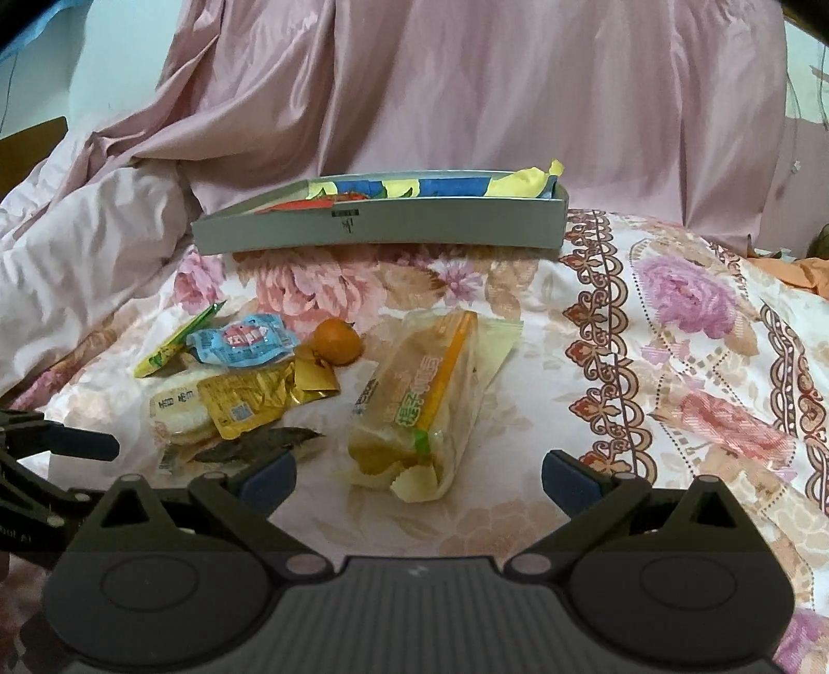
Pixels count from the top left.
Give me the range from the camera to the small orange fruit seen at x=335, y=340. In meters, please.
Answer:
About 0.274 m.
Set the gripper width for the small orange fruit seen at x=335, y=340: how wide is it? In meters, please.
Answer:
About 0.038 m.
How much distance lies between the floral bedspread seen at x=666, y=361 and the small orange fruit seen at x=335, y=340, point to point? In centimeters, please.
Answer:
About 24.6 cm.
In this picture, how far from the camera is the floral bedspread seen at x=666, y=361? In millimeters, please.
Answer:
About 242 mm.
